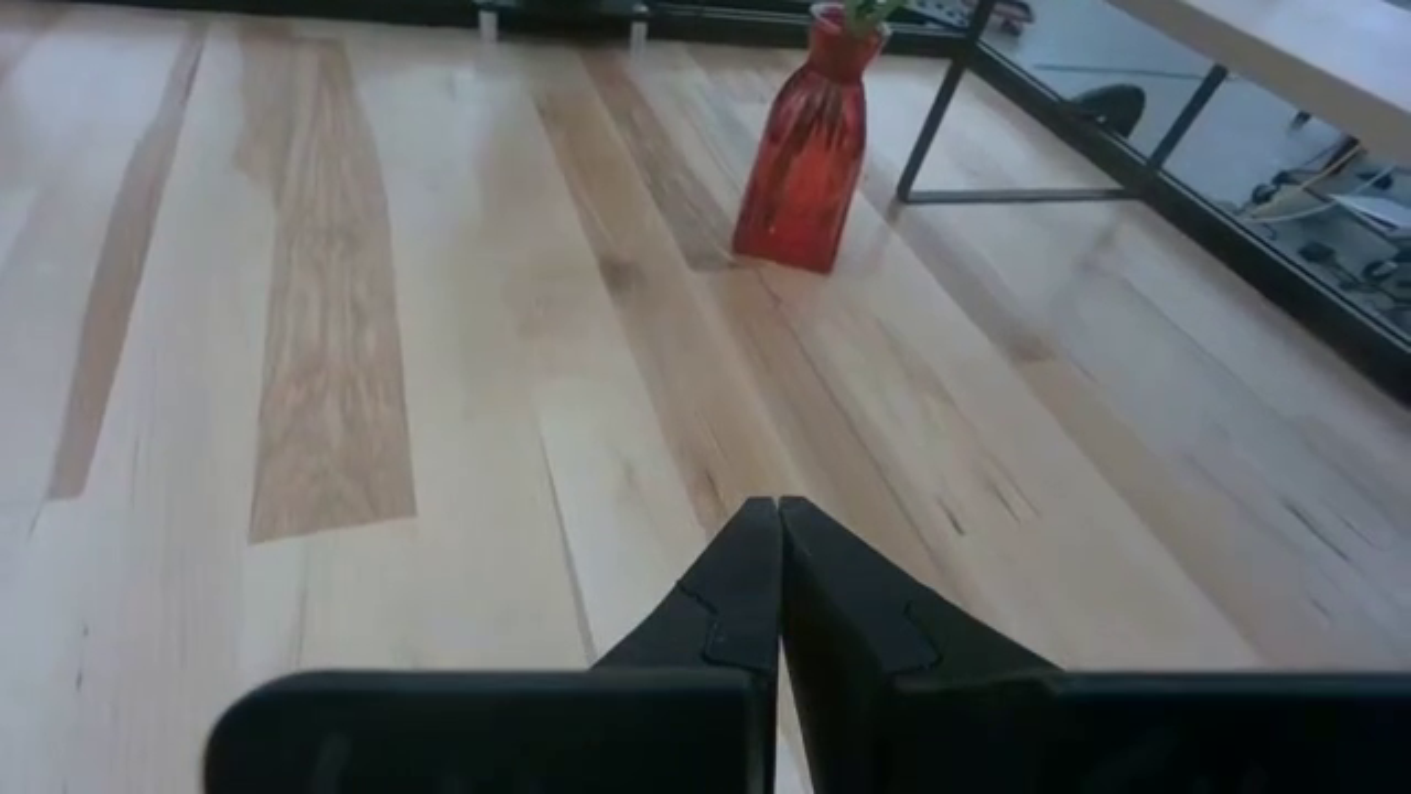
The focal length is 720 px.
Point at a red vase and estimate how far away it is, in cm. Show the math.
Location: (805, 173)
Edge pixels: (767, 123), (863, 150)
Size in pixels = sqrt((863 - 767)^2 + (150 - 123)^2) = 100 px
True size ≈ 4.6 cm
Distance from the camera = focal length * true size / size in pixels = 720 * 4.6 / 100 = 33.1 cm
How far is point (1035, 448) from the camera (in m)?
0.299
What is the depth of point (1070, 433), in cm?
31.1
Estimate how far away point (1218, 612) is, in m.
0.256
